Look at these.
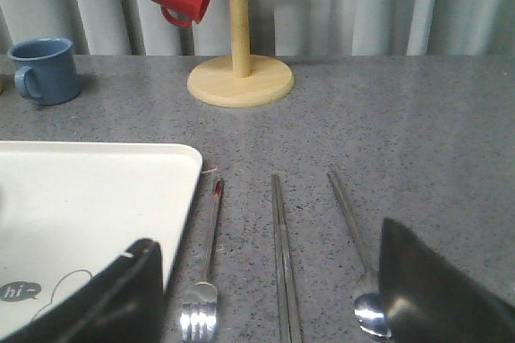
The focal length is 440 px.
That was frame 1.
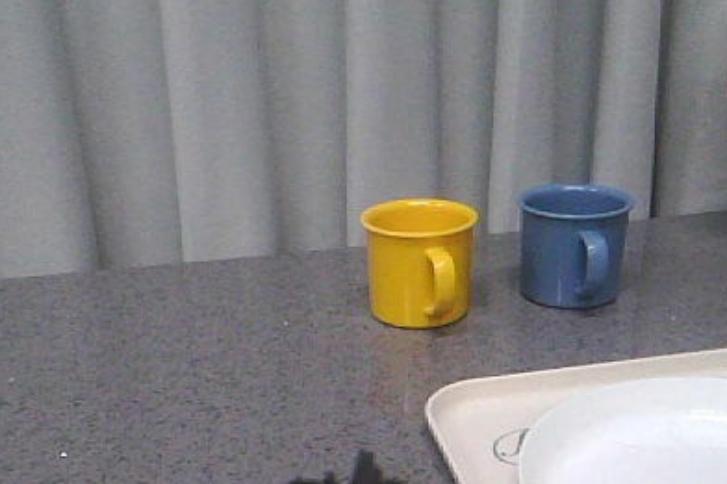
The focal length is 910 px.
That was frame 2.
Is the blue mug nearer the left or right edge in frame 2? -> right
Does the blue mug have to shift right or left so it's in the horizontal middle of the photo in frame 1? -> right
